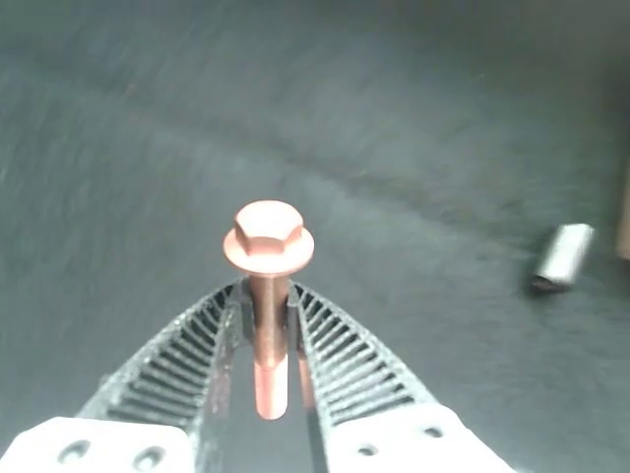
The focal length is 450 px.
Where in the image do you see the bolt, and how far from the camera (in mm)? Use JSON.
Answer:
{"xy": [268, 241], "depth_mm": 105}

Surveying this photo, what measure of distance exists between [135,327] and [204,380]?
0.14 meters

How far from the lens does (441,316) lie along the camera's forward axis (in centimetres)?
23.5

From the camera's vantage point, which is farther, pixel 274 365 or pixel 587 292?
pixel 587 292

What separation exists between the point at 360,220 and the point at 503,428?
0.12 metres

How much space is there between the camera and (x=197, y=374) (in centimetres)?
9.5

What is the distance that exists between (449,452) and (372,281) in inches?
6.58

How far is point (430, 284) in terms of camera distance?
0.24 m

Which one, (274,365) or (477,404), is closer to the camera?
(274,365)

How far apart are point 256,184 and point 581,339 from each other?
0.634 feet

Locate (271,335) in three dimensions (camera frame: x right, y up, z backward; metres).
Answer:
(-0.010, -0.031, -0.129)

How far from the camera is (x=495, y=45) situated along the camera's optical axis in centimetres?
30.7

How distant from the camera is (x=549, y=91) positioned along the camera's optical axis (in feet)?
0.97

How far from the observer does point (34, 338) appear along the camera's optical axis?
21.7cm

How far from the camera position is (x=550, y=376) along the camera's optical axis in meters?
0.23

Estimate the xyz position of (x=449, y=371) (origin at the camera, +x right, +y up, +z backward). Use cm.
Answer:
(7.2, -7.2, -22.5)

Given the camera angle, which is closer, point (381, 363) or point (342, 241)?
point (381, 363)

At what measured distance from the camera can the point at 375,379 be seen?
9.3cm
